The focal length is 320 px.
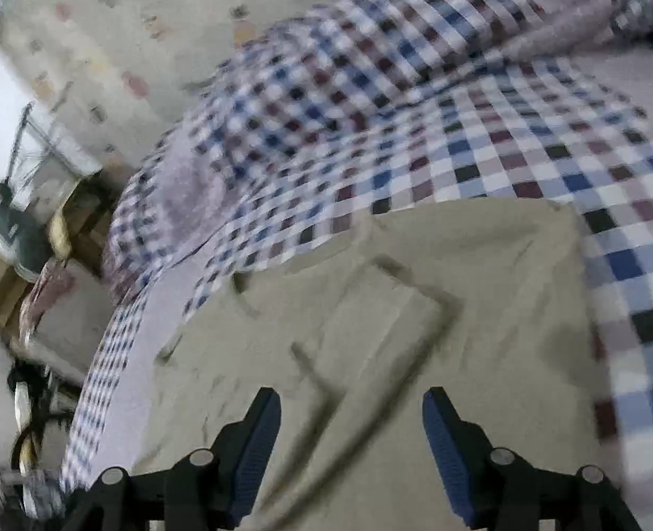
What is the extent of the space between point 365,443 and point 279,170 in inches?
19.68

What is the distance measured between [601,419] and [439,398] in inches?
4.63

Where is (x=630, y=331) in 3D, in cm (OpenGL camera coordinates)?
(18.1, -3.2, -12.6)

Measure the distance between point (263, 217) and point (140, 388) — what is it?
36.2 centimetres

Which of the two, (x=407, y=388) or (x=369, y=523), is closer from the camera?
(x=369, y=523)

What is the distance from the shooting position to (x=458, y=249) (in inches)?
9.48

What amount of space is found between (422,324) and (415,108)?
1.257ft

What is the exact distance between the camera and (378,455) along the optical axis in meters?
0.175

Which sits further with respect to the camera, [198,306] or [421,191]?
[198,306]

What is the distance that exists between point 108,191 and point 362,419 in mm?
1540

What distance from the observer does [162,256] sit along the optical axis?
0.752 m

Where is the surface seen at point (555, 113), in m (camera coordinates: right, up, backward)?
(0.262, 0.193, -0.280)

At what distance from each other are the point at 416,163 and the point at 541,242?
0.191m

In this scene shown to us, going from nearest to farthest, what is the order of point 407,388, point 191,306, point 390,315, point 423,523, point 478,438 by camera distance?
1. point 478,438
2. point 423,523
3. point 407,388
4. point 390,315
5. point 191,306

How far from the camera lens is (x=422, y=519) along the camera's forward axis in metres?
0.132

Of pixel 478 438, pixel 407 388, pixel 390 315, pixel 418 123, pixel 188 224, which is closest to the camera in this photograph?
pixel 478 438

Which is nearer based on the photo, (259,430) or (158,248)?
(259,430)

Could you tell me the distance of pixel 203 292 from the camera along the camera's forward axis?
495 millimetres

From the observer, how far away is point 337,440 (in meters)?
0.191

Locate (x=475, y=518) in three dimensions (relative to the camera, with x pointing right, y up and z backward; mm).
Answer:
(34, -57, -51)

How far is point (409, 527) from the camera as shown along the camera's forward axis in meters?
0.132

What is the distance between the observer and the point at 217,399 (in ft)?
1.021

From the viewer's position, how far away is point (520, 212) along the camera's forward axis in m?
0.218
